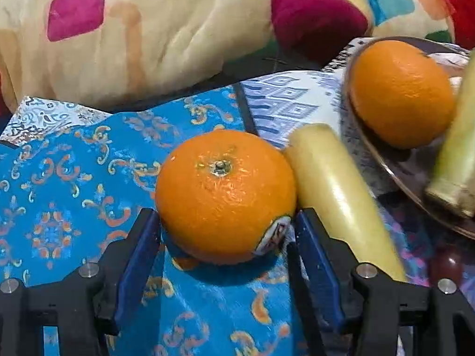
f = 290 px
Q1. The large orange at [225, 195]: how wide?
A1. 6.1 centimetres

